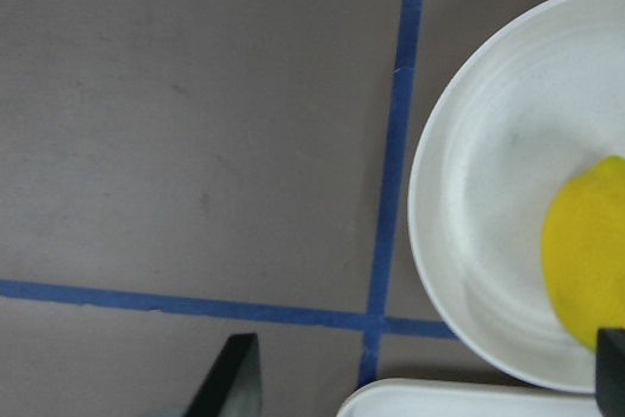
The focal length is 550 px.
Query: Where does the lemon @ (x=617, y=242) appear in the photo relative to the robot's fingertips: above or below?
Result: above
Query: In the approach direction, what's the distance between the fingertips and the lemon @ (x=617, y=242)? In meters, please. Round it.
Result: 0.07m
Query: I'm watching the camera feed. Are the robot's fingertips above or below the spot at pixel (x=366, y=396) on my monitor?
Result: above
